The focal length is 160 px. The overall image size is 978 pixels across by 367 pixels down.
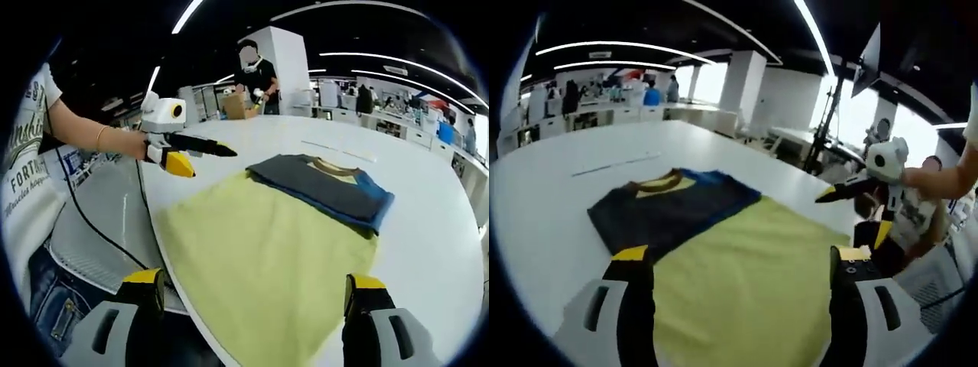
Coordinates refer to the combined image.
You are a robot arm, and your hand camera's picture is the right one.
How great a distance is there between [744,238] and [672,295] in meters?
0.14

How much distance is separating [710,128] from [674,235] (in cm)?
308.0

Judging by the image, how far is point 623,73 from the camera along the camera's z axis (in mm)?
3629

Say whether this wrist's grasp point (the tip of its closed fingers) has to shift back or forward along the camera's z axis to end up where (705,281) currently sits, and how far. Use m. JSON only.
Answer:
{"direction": "forward", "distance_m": 0.040}

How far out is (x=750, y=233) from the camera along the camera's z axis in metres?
0.26

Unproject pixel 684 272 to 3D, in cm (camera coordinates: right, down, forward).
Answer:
(-6.8, 11.2, 16.8)

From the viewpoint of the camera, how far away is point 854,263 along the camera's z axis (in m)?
0.07

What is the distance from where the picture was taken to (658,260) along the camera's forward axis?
169 millimetres

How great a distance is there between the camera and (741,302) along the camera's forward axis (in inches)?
5.83

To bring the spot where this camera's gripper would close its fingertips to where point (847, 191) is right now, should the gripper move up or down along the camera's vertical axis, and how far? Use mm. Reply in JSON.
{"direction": "up", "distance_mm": 29}

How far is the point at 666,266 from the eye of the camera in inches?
6.50

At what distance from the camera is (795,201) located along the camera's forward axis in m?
0.39

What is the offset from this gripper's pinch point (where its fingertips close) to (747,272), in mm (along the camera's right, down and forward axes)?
(12, 70, 65)

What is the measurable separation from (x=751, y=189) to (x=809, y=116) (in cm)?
431.6

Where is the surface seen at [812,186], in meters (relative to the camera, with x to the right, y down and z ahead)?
(0.246, 0.018, 0.518)

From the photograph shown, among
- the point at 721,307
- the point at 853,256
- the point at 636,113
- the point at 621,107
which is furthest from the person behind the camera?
the point at 636,113

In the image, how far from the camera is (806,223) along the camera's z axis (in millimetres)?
321

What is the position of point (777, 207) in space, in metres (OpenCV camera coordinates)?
(0.082, 0.059, 0.352)

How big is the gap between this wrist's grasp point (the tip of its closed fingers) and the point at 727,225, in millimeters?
145

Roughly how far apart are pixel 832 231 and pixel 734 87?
170.80 inches

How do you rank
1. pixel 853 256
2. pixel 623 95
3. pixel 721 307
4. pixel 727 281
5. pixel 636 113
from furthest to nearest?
pixel 623 95
pixel 636 113
pixel 727 281
pixel 721 307
pixel 853 256

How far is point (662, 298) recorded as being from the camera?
126 mm

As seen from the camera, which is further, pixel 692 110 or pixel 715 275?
pixel 692 110

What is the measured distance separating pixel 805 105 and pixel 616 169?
455.7cm

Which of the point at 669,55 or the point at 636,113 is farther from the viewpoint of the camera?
the point at 669,55

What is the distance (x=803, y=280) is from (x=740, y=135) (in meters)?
3.52

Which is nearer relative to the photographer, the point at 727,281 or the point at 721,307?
the point at 721,307
